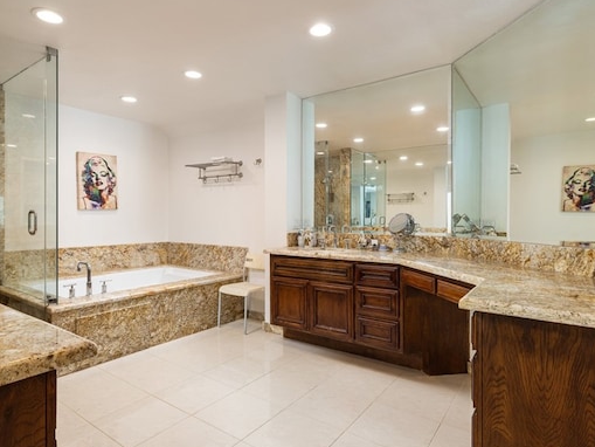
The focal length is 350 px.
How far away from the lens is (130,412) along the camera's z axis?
84.5 inches

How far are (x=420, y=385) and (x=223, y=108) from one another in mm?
3396

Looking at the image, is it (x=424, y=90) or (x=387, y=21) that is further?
(x=424, y=90)

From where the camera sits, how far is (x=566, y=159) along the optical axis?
214cm

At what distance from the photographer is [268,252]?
3430 mm

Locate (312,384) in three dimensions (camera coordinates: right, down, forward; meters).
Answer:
(0.11, 1.19, 2.59)

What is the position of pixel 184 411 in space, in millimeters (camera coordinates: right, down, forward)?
(-723, 1186, 2175)

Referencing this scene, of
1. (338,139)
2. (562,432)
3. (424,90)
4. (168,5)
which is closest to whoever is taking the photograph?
(562,432)

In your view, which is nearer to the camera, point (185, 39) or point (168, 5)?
point (168, 5)

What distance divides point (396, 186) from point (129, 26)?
2.57m

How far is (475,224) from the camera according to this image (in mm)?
2830

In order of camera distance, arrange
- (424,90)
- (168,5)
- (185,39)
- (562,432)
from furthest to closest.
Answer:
(424,90), (185,39), (168,5), (562,432)

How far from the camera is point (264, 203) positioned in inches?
158

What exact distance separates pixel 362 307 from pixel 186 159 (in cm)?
341

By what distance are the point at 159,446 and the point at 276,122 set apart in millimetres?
2953

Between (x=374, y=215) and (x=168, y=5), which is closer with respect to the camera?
(x=168, y=5)

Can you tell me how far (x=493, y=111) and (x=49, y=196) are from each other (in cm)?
360

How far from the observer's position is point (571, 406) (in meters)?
1.17

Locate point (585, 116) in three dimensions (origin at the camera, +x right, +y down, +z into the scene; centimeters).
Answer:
(164, -61, 205)

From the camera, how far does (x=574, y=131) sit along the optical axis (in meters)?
2.09

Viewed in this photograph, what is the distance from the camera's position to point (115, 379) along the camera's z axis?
258 cm

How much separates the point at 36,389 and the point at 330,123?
3.47 metres

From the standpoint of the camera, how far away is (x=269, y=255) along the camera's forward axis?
11.5ft
